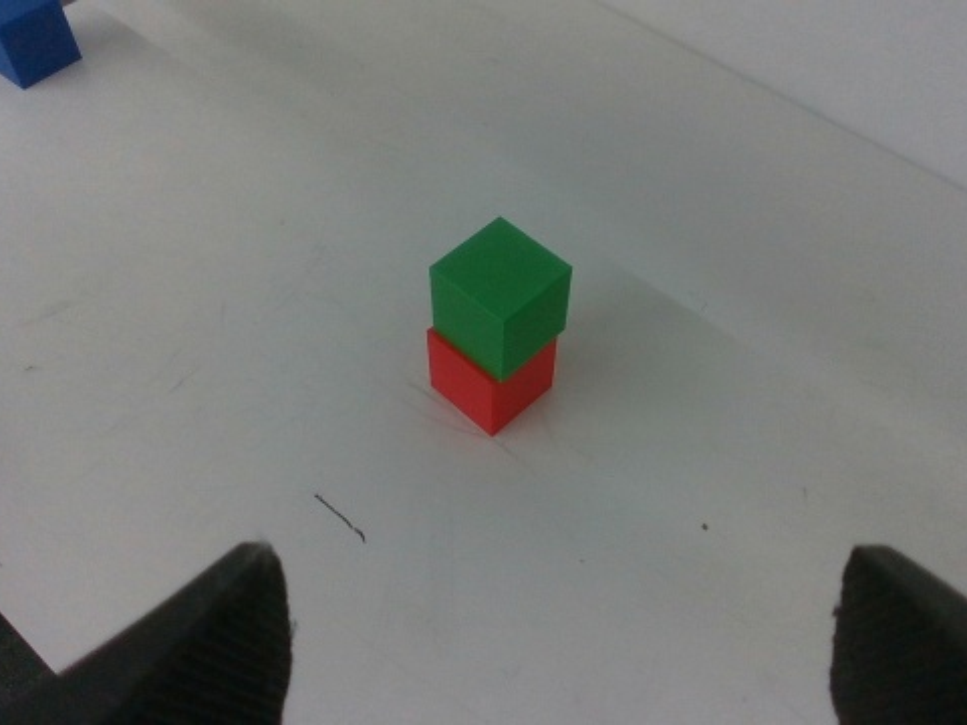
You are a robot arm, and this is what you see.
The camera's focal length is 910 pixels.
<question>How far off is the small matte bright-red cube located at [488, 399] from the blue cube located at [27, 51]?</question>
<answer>Around 0.437 metres</answer>
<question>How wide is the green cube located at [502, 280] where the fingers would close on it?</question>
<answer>Around 0.070 metres</answer>
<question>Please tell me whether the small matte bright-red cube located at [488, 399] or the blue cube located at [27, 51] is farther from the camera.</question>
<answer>The blue cube</answer>
